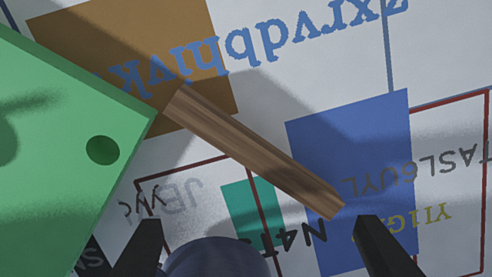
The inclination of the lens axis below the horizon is 70 deg.
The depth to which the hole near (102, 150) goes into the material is 0.6 inches.
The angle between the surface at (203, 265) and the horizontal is 88 deg.
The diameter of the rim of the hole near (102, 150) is 0.7 inches.
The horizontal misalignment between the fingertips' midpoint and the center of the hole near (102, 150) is 3.6 inches.
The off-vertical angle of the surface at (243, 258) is 2 deg.
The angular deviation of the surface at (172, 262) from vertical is 2 deg.
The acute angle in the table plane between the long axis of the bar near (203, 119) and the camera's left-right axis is 36 deg.
